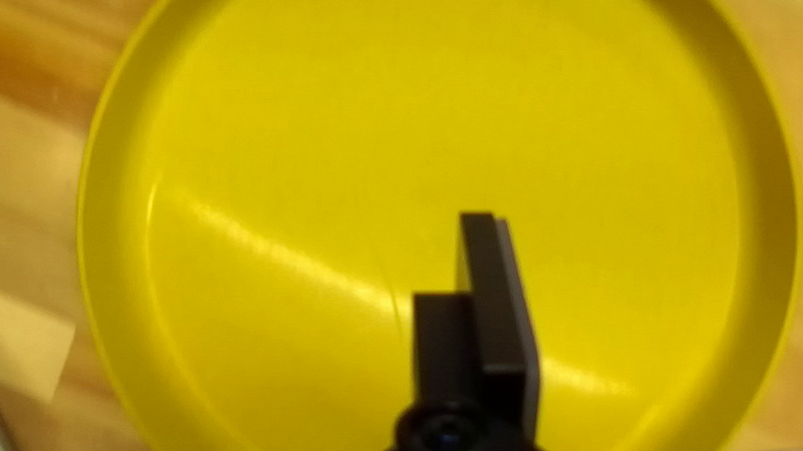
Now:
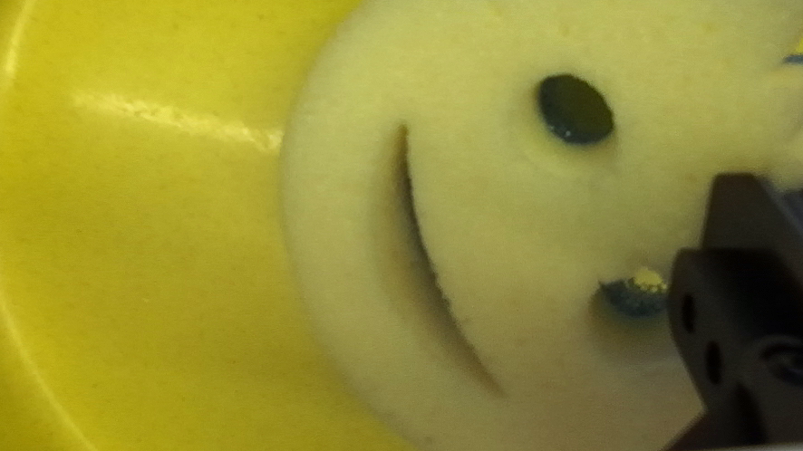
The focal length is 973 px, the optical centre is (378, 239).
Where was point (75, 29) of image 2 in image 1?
[244, 47]
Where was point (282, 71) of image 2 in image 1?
[372, 101]
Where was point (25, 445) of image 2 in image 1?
[126, 330]
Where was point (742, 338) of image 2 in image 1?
on the gripper
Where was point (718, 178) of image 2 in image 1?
moved
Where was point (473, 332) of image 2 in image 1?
hidden
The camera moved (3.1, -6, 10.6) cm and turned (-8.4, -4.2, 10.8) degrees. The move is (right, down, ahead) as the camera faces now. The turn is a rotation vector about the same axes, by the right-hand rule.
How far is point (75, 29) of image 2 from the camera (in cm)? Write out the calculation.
In image 1: (244, 47)
Lens distortion: small
With the camera's turn undone = (244, 47) rotated by (8.4, 4.2, -10.8) degrees = (264, -80)
Disparity in x = 264 - 75 = 189 px
Pixels from centre = 264 - 378 = -114 px
Depth = (focal length · move right - pixels from centre · move ahead) / disparity = (973 · 3.1 - (-114) · 10.6) / 189 = (3016.3 - (-1208.4)) / 189 = 4224.7 / 189 = 22.4 cm
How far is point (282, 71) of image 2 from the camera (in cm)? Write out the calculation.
In image 1: (372, 101)
Lens distortion: small
With the camera's turn undone = (372, 101) rotated by (8.4, 4.2, -10.8) degrees = (404, -51)
Disparity in x = 404 - 282 = 122 px
Pixels from centre = 404 - 378 = 26 px
Depth = (focal length · move right - pixels from centre · move ahead) / disparity = (973 · 3.1 - 26 · 10.6) / 122 = (3016.3 - 275.6) / 122 = 2740.7 / 122 = 22.5 cm
